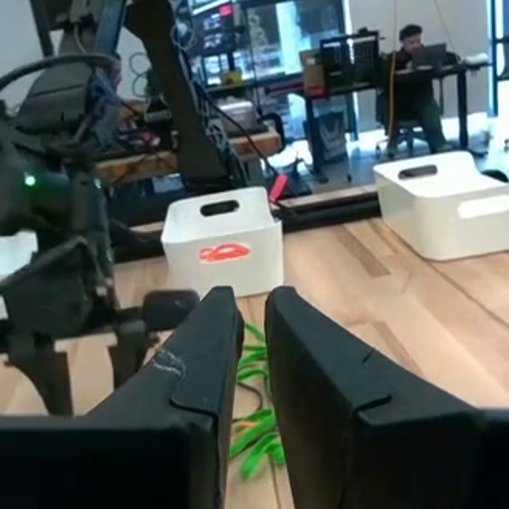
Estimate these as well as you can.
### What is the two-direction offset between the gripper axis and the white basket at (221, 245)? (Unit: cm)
left: 0.1; down: 15.3

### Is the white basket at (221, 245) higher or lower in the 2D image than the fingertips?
higher

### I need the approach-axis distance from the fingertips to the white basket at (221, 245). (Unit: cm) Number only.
41.3

